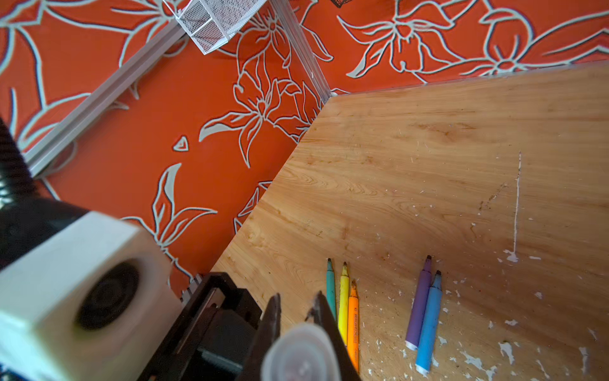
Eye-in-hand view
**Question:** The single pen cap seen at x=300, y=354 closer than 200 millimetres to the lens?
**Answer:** yes

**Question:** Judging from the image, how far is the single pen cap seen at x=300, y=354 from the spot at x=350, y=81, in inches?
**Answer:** The distance is about 30.9 inches.

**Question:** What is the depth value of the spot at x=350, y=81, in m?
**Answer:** Looks like 0.728 metres.

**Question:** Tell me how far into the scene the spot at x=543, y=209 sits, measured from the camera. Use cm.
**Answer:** Approximately 29.3 centimetres.

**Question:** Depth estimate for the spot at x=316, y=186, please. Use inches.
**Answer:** Maybe 22.4 inches.

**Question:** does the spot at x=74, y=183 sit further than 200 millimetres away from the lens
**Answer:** yes

